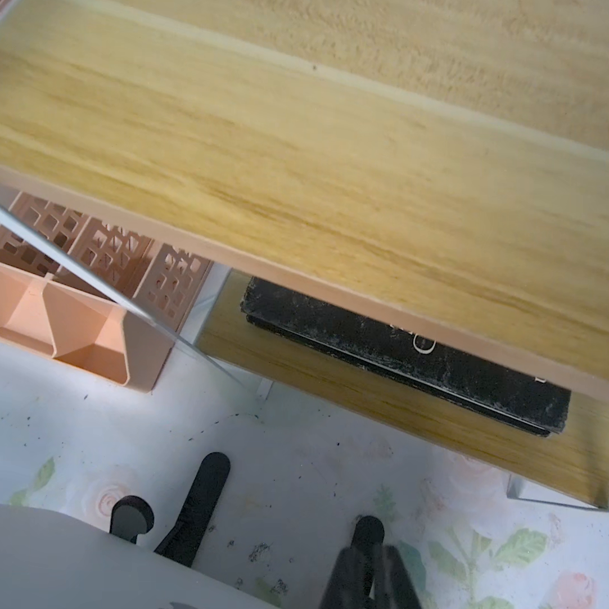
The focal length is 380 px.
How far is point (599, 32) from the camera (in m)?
0.113
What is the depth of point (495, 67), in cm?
10.9
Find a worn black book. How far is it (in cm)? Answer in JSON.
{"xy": [483, 386], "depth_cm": 23.7}
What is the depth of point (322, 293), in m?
0.096
